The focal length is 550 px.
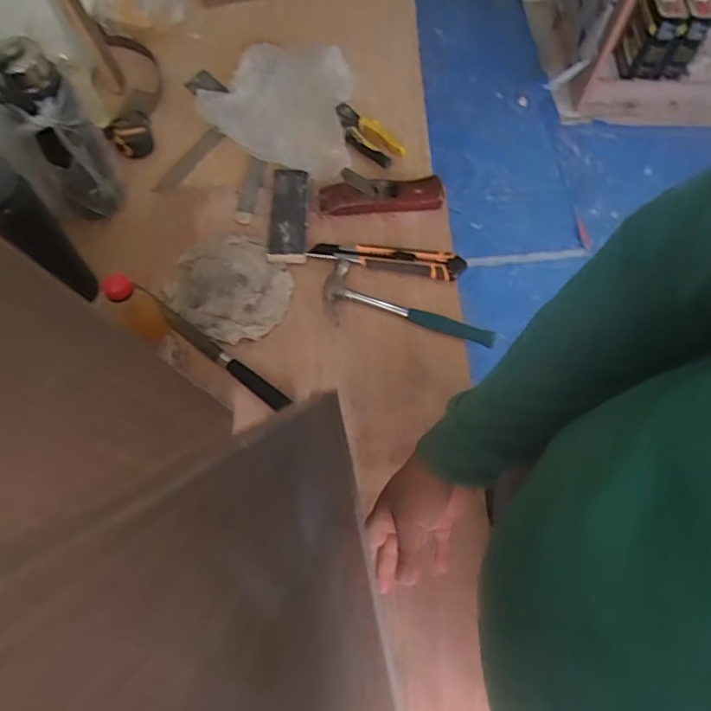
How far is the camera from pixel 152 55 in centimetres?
104.6

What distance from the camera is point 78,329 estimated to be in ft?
1.51

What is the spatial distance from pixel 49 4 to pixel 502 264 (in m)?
1.17

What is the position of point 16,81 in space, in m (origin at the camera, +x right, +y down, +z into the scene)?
(-0.411, -0.331, 0.671)

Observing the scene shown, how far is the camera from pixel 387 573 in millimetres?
557

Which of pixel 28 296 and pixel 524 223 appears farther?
pixel 524 223

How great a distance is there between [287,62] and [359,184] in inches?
13.91

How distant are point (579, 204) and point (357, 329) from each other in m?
1.13

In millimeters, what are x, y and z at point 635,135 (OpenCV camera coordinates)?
(842, -662, 1668)

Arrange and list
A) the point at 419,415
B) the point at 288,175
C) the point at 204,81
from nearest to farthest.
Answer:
the point at 419,415 < the point at 288,175 < the point at 204,81

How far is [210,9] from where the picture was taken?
107.1cm

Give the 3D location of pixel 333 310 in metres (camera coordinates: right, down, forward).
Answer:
(-0.032, -0.064, 0.794)

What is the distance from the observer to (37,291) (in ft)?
1.40

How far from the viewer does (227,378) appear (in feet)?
2.50

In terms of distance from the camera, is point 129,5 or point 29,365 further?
point 129,5

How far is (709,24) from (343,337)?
151.2 cm

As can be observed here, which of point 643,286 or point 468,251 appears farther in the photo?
point 468,251

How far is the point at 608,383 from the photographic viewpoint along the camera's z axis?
382mm

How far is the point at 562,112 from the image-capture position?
1.77 metres

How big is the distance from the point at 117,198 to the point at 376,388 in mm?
504

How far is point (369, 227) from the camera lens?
86.1 cm

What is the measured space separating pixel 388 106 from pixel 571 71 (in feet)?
2.89

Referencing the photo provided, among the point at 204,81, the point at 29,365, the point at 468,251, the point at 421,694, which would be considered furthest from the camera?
the point at 468,251
